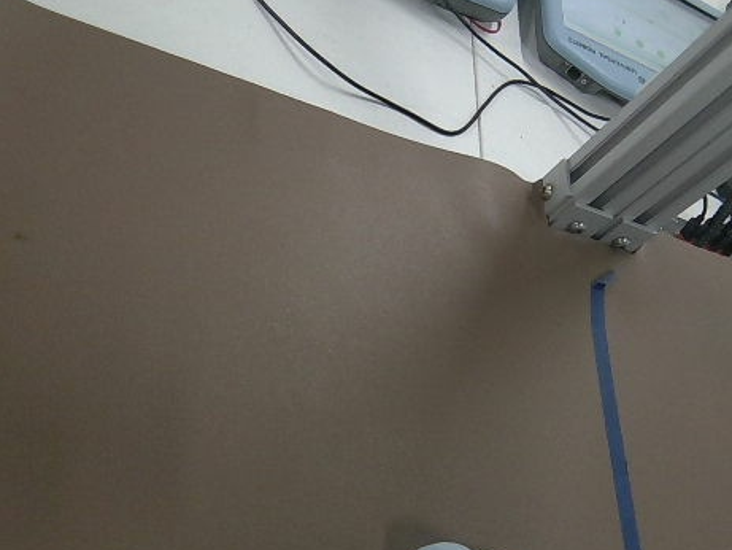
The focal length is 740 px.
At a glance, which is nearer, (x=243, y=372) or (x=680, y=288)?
(x=243, y=372)

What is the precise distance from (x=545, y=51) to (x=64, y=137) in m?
0.512

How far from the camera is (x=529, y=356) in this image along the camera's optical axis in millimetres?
363

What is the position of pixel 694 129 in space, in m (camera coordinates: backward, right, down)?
(-0.349, 0.158, -0.070)

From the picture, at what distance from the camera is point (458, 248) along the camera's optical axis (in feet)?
1.240

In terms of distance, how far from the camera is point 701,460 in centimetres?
38.2

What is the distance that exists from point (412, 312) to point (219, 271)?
0.091 metres

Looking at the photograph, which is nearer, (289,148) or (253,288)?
(253,288)

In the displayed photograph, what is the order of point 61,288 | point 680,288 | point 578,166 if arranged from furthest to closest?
point 680,288
point 578,166
point 61,288

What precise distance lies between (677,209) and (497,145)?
0.769ft

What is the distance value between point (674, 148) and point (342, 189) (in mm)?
165

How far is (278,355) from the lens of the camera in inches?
11.94

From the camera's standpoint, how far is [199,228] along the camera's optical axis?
0.316 metres

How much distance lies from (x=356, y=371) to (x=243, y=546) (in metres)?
0.087

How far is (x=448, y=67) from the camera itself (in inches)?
24.99

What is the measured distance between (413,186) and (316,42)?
23.9 cm

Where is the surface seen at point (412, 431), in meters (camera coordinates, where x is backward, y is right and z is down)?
(-0.312, 0.020, 0.067)

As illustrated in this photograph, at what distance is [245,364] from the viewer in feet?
0.965

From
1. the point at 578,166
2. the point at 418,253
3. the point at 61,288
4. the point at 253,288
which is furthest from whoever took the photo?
the point at 578,166

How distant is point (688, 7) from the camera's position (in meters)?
0.854

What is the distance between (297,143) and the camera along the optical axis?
364 millimetres

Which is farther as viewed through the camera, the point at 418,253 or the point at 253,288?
the point at 418,253

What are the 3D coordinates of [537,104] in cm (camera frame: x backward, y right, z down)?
(-66.9, 15.6, -15.5)
